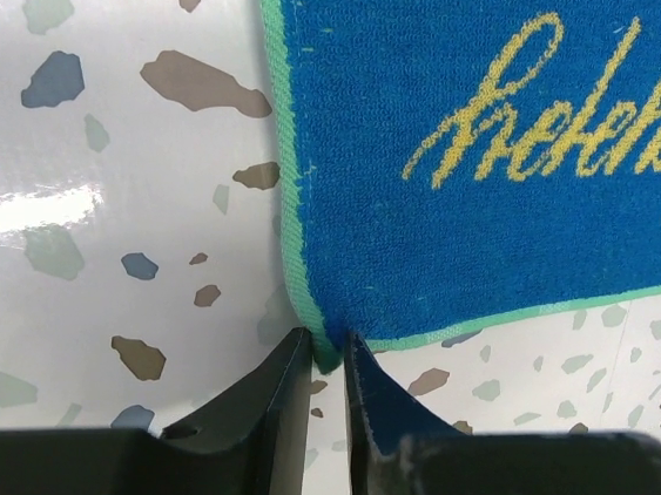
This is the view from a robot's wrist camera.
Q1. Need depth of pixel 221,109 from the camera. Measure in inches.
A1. It's about 5 in away.

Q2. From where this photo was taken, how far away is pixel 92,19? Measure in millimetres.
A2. Its depth is about 105 mm.

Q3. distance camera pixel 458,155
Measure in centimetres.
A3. It's roughly 14 cm from the lens.

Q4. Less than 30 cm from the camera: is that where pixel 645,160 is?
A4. Yes

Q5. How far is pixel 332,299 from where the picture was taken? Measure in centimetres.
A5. About 14 cm from the camera.

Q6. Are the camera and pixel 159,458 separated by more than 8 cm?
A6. No

